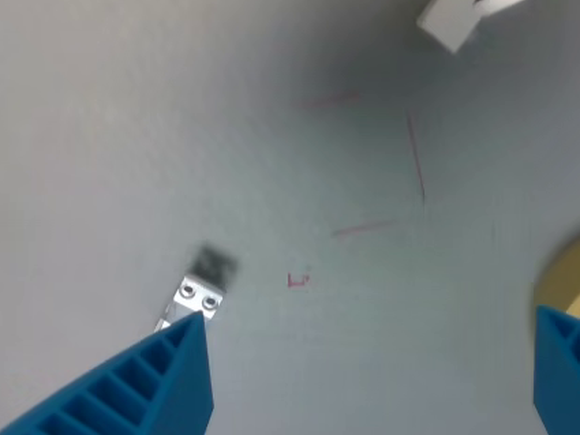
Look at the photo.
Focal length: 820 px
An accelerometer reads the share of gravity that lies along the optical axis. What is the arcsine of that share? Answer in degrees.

72

